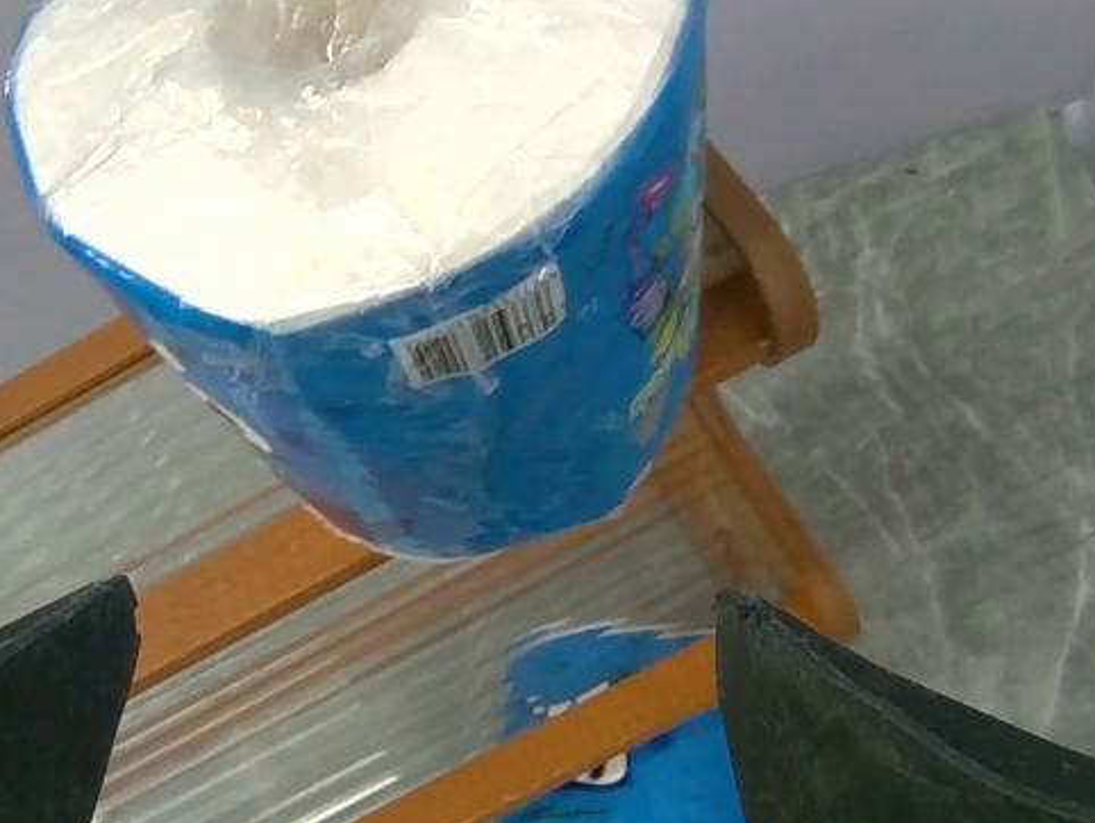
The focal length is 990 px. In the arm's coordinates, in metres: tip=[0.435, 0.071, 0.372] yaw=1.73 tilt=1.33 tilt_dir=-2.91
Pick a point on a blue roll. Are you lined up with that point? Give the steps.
Blue roll: pixel (460, 408)
Where the gripper would land, going straight down: (623, 809)
Error right in the picture ≈ 0.008 m (measured in the arm's xy plane; from this camera angle, the point appears left of the landing spot)
Error up in the picture ≈ 0.030 m
Picture right, in the arm's axes = (cos(yaw), sin(yaw)) = (cos(1.73), sin(1.73)) = (-0.159, 0.987)
Picture up, in the arm's axes = (-sin(yaw), cos(yaw)) = (-0.987, -0.159)
Move = error right * picture right + error up * picture up = 0.008 * (-0.159, 0.987) + 0.030 * (-0.987, -0.159) = (-0.031, 0.003) m
Target = tip + move = (0.435, 0.071) + (-0.031, 0.003) = (0.404, 0.074) m
Distance to move = sqrt((-0.031)^2 + 0.003^2) = 0.031 m
Lined up (within 0.02 m)? 0.031 >= 0.02, so no
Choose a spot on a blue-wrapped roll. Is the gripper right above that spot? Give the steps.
Blue-wrapped roll: pixel (360, 137)
Where the gripper would land, going straight down: (623, 809)
Error right in the picture ≈ 0.005 m (measured in the arm's xy plane; from this camera angle, the point appears left of the landing spot)
Error up in the picture ≈ 0.054 m
Picture right, in the arm's axes = (cos(yaw), sin(yaw)) = (cos(1.73), sin(1.73)) = (-0.159, 0.987)
Picture up, in the arm's axes = (-sin(yaw), cos(yaw)) = (-0.987, -0.159)
Move = error right * picture right + error up * picture up = 0.005 * (-0.159, 0.987) + 0.054 * (-0.987, -0.159) = (-0.054, -0.004) m
Target = tip + move = (0.435, 0.071) + (-0.054, -0.004) = (0.381, 0.067) m
Distance to move = sqrt((-0.054)^2 + (-0.004)^2) = 0.054 m
Lined up (within 0.02 m)? 0.054 >= 0.02, so no
